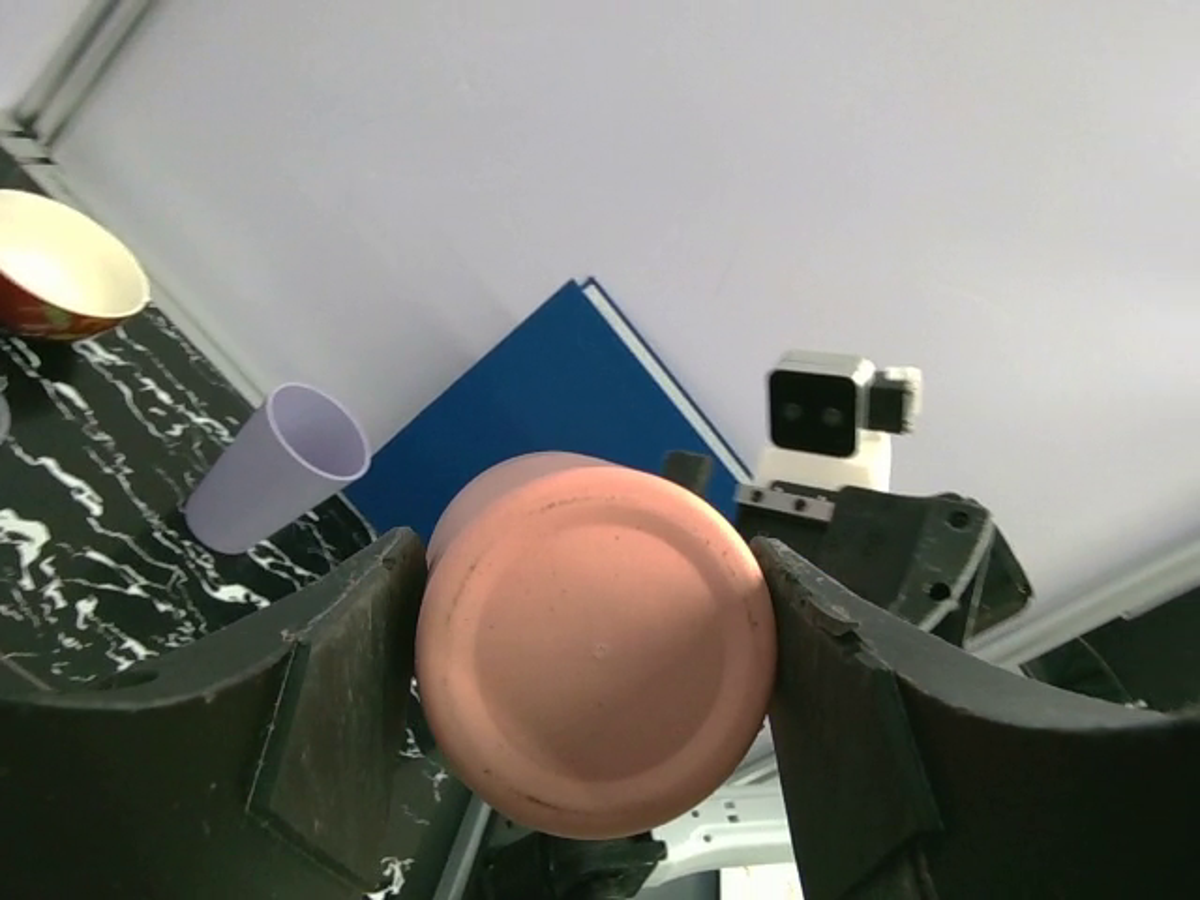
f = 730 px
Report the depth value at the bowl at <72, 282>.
Approximately 534 millimetres.
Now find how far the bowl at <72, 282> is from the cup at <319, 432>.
Approximately 207 millimetres.
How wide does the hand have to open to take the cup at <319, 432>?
Approximately 72 millimetres.
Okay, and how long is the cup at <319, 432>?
Approximately 147 millimetres.
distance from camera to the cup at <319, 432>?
Approximately 565 millimetres.
